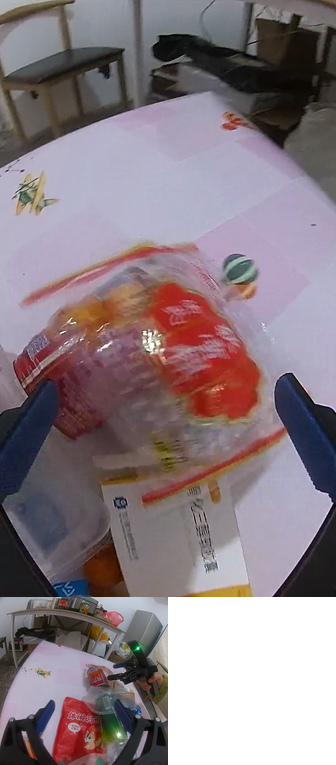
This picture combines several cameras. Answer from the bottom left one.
Work out how far the spot at pixel (122, 734) is from the camera's viewpoint.

Approximately 13.6 cm

Estimate the true distance between the pink table seen at (45, 681) and the red can seen at (96, 677).

Approximately 17.5 cm

the depth at the red snack pouch seen at (79, 729)?

Approximately 17.7 cm

